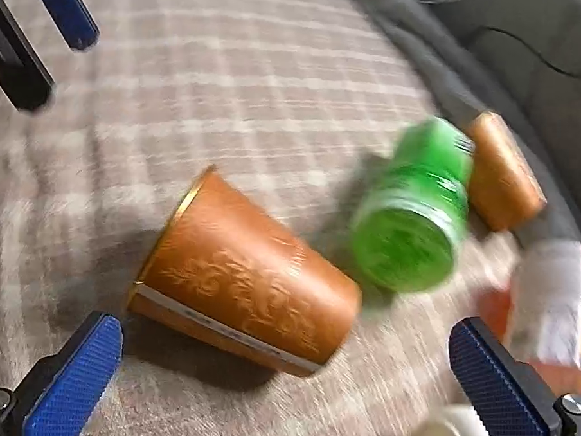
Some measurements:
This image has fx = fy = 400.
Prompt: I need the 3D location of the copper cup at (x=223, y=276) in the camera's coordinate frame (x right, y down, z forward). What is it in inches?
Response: (-0.8, 1.0, 5.6)

